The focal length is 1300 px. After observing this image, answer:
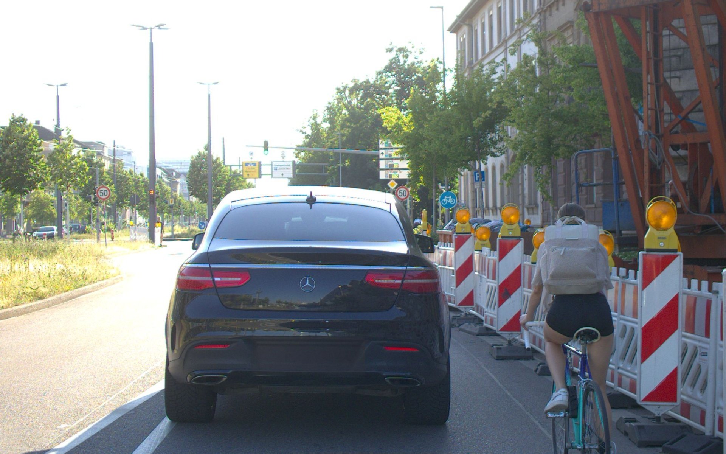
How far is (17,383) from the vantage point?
456 inches

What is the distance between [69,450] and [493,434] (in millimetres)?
2951

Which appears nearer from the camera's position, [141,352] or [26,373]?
[26,373]

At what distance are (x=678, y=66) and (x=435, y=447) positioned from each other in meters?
9.18

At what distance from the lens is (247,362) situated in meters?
8.26

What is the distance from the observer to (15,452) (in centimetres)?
833

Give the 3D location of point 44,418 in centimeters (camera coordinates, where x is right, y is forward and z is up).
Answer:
(-234, 961, -144)

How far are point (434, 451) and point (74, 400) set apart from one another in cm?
341

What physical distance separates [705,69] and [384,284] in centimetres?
929

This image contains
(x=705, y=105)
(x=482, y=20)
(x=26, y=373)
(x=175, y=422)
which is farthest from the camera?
(x=482, y=20)

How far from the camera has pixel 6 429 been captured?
9.15 meters

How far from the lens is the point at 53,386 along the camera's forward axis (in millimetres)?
11435

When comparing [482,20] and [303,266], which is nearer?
[303,266]

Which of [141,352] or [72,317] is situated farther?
[72,317]

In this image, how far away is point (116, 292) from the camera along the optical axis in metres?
25.0

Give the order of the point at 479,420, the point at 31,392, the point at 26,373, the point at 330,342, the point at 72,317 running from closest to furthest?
the point at 330,342 → the point at 479,420 → the point at 31,392 → the point at 26,373 → the point at 72,317

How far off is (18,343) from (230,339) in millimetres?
7584

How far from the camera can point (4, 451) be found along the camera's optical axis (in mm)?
8357

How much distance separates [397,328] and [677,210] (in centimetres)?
830

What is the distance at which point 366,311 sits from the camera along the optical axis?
8.30 meters

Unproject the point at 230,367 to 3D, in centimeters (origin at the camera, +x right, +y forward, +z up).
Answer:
(-84, 829, -92)

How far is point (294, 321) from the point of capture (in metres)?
8.29

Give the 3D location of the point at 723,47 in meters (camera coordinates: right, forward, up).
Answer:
(4.51, 16.12, 2.17)
